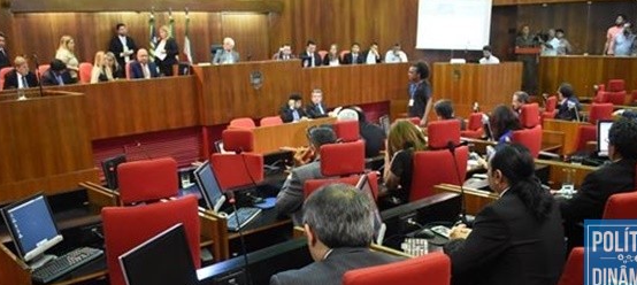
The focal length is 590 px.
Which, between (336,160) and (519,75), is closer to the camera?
(336,160)

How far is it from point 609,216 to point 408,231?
40.7 inches

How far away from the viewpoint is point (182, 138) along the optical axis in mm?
8227

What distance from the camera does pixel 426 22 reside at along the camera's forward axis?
12093mm

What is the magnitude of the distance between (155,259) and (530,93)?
1155 centimetres

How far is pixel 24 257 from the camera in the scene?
2958 mm

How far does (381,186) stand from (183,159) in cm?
446

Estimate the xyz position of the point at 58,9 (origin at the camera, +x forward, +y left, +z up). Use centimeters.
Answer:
(896, 399, 203)

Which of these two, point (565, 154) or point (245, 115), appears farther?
point (245, 115)

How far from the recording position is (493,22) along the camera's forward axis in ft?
42.0

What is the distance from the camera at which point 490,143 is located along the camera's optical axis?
5709mm

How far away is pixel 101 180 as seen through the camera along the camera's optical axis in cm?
652

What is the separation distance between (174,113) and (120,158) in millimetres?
3393

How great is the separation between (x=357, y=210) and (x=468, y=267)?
84 centimetres

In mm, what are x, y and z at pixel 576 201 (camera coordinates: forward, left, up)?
(3276, -1435, -329)

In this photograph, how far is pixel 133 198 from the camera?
3.44 meters

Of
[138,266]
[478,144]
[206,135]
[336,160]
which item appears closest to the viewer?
[138,266]

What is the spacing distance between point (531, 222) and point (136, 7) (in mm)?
8774

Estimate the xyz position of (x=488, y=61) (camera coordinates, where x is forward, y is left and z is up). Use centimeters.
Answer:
(1018, -293, 140)

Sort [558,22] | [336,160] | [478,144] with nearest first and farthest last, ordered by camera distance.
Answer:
[336,160] < [478,144] < [558,22]

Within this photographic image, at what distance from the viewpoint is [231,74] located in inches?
323

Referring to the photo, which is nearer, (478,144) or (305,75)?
(478,144)

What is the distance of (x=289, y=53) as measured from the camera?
984cm
